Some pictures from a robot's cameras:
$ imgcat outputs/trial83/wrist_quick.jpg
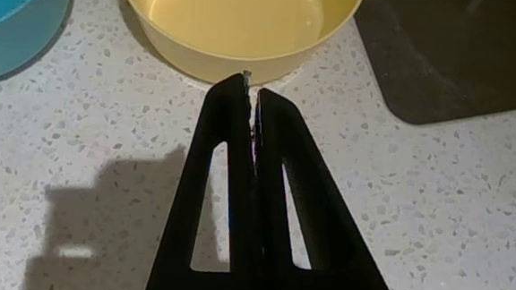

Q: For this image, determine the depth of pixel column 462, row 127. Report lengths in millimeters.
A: Pixel column 462, row 127 sits about 323 mm away.
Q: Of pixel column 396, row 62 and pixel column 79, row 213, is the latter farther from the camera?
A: no
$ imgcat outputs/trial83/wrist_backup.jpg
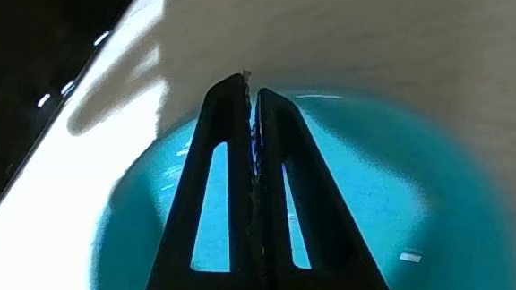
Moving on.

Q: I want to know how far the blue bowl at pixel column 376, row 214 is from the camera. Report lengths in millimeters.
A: Estimated at 198 mm.
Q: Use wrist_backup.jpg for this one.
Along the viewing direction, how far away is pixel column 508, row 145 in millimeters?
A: Approximately 210 mm.
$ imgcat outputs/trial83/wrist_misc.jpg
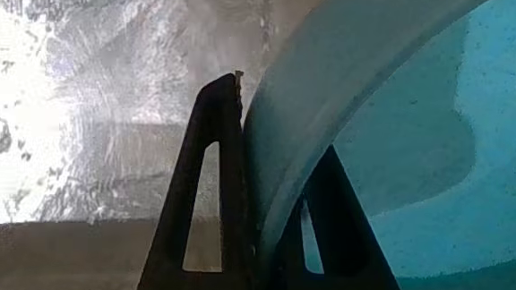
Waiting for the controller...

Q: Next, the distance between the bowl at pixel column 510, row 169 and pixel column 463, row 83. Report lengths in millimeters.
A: Looks like 31 mm.
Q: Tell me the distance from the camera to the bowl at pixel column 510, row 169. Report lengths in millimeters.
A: 169 mm, roughly.
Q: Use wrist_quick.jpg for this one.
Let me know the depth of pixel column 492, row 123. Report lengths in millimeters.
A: Maybe 327 mm.
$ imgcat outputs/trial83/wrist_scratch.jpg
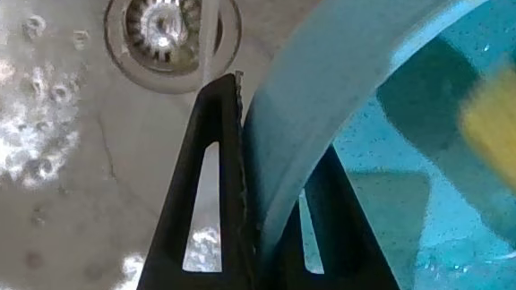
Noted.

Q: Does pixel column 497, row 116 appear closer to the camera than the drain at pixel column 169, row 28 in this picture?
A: yes
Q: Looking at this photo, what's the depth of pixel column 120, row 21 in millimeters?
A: Around 491 mm.
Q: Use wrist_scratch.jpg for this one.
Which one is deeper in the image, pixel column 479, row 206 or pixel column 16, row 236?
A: Pixel column 16, row 236 is further away.
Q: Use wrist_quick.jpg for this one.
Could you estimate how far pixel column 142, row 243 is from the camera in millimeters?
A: Looks like 272 mm.
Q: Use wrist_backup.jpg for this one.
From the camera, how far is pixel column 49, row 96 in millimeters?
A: 194 mm from the camera.
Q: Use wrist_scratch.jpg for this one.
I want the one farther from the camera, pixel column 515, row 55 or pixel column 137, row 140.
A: The farther one is pixel column 137, row 140.
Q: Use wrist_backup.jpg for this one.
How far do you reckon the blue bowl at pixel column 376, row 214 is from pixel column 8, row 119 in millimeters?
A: approx 129 mm
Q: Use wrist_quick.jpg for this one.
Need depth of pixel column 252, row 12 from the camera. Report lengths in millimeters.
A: Roughly 325 mm.
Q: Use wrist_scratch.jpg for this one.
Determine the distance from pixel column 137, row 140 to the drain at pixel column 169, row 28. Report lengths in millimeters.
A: About 102 mm, straight-line.
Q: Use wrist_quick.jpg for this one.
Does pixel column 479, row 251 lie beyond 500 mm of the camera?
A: no
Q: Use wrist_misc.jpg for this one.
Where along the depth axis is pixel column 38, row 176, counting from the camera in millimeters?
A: Depth: 365 mm.
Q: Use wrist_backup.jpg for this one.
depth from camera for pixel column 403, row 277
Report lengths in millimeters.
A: Roughly 201 mm from the viewpoint.
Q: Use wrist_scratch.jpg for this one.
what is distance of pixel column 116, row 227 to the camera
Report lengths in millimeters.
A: That's 458 mm.
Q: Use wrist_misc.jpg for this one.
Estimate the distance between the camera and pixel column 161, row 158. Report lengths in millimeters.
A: About 398 mm from the camera.
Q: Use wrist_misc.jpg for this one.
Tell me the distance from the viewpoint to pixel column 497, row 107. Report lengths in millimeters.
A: 161 mm.
